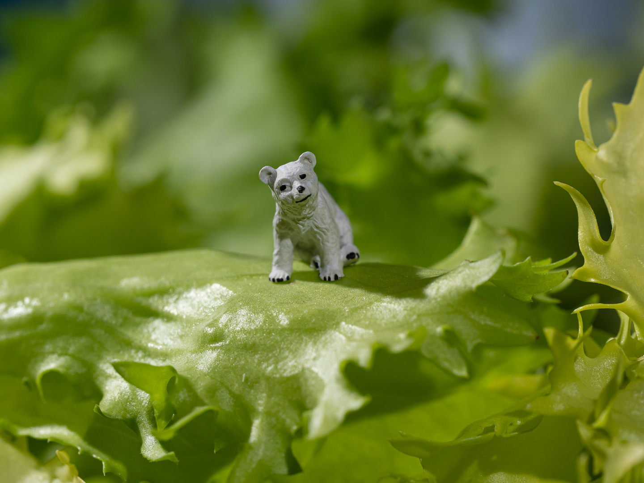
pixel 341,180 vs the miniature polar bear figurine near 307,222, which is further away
Pixel 341,180.
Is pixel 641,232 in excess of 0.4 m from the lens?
No.
